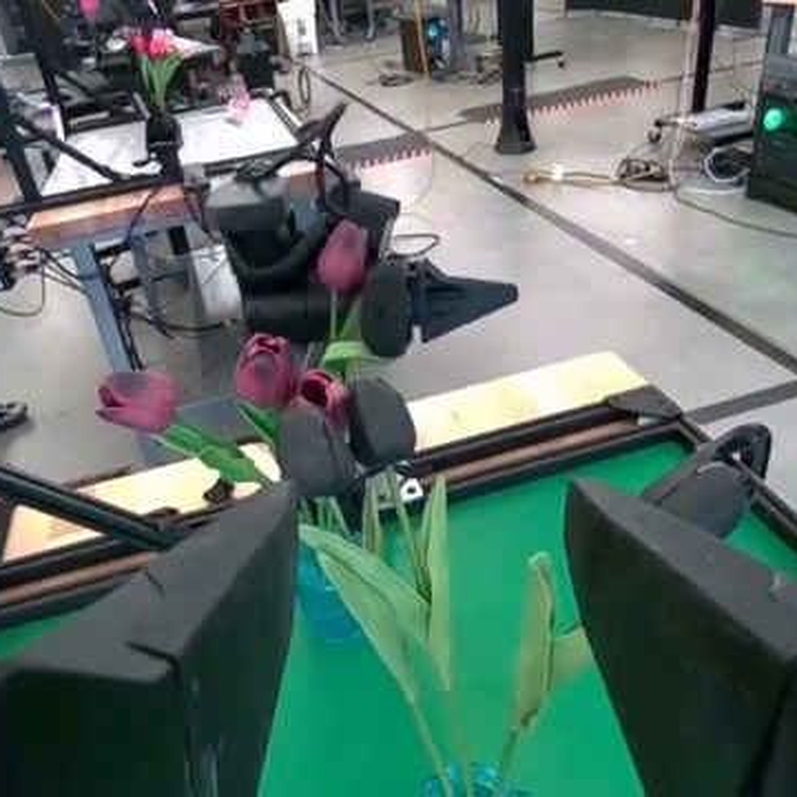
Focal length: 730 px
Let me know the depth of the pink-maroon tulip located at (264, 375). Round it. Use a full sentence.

Seen from the camera, the pink-maroon tulip located at (264, 375) lies at a depth of 39 cm.

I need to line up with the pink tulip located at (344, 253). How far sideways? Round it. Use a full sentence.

The horizontal offset in the image from the tool tip to the pink tulip located at (344, 253) is 2 cm left.

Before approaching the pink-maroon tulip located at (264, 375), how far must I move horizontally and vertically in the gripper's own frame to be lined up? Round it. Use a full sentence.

To center the pink-maroon tulip located at (264, 375) on the tool axis, the gripper moves 6 cm left and 7 cm down.

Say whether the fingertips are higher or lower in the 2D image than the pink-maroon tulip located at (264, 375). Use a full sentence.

In the 2D image, the fingertips appear lower than the pink-maroon tulip located at (264, 375).

